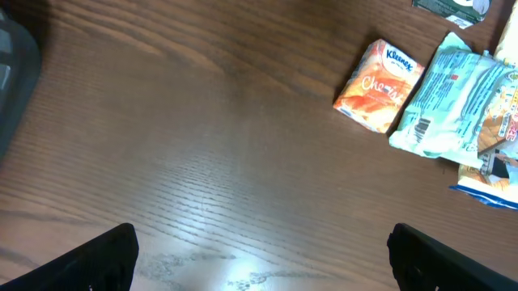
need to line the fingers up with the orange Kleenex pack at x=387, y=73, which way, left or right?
right

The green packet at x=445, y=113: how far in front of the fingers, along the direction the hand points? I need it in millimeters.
approximately 161 millimeters

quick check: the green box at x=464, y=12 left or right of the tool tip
right

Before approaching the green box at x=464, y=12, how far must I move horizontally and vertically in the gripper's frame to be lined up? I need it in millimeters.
right 195 millimeters, then up 78 millimeters

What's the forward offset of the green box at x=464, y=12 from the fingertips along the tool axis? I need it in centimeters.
approximately 20.9 centimeters

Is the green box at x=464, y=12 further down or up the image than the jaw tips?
up

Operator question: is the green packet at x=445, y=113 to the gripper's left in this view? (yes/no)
no

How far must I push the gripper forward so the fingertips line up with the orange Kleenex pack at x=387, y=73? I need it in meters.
approximately 0.174 meters

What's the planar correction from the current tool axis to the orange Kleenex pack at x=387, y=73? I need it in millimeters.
right 117 millimeters, then up 27 millimeters

